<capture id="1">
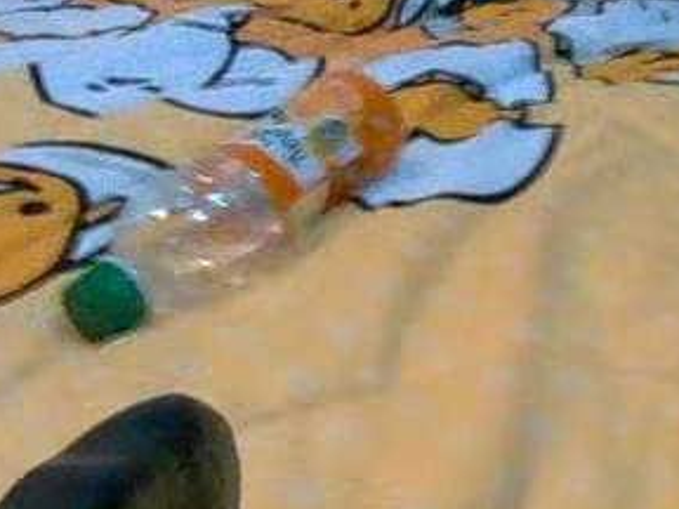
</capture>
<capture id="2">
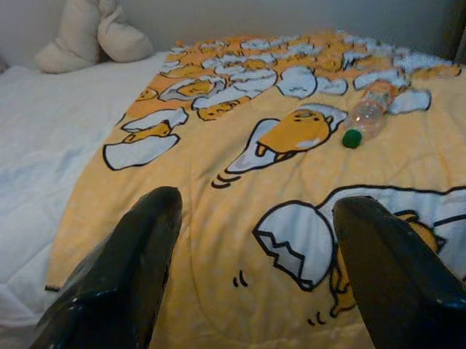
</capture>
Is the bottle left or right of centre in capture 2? Right.
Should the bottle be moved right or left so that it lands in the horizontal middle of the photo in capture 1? Right.
